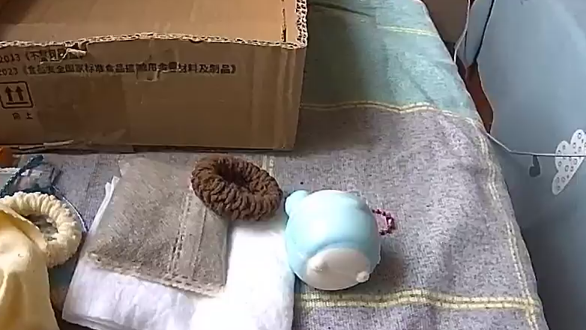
Which direction, right or left, would a robot push the cream scrunchie at (54, 215) to get it to the grey cloth at (164, 229)? right
Moving the light blue soft toy horizontally to reach the grey cloth at (164, 229): right or left? left
On the screen, to get to the folded white cloth at (195, 312), which vertical direction does the brown scrunchie at (234, 187) need to take? down
From the camera's view, to reach the light blue soft toy, which way must the folded white cloth at (195, 312) travel horizontally? right
